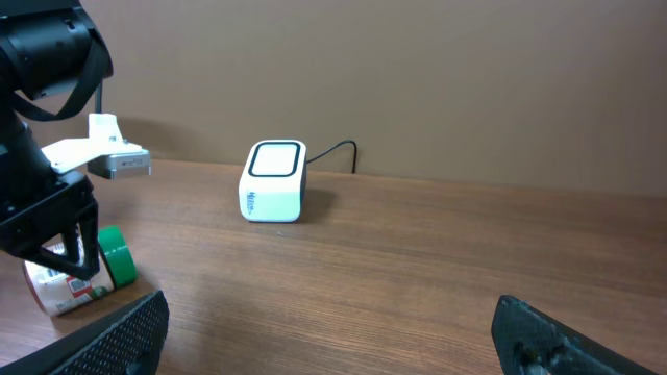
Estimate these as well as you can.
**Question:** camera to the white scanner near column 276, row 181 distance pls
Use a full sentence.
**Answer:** The range from the camera to the white scanner near column 276, row 181 is 0.478m.

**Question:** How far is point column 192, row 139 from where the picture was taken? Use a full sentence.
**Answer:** Relative to the camera, point column 192, row 139 sits at a depth of 0.716m.

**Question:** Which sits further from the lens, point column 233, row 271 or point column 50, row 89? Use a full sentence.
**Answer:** Ranking point column 50, row 89 and point column 233, row 271 by depth, the farther comes out as point column 233, row 271.

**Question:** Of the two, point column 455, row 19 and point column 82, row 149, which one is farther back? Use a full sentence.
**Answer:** Of point column 455, row 19 and point column 82, row 149, the more distant from the viewpoint is point column 455, row 19.

